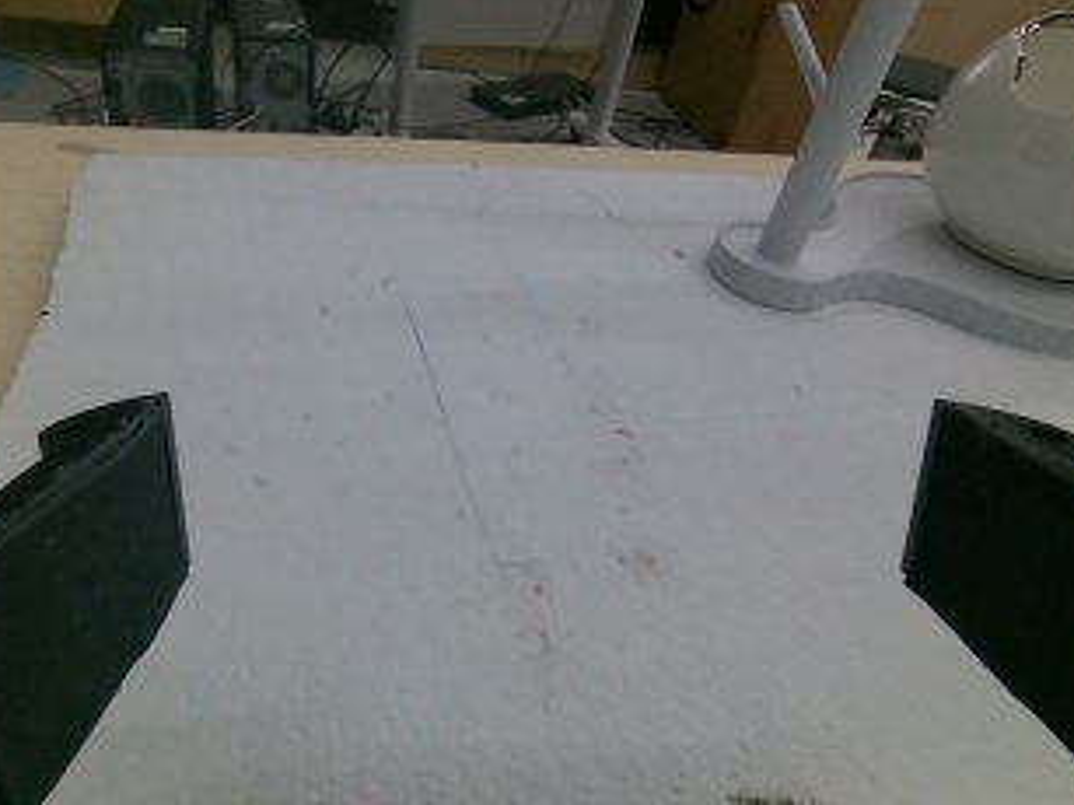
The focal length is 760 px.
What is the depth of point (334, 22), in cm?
255.0
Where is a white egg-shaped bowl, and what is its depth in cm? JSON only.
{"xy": [1068, 134], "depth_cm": 32.6}
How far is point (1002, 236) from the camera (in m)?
0.367
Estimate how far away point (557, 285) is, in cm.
33.0
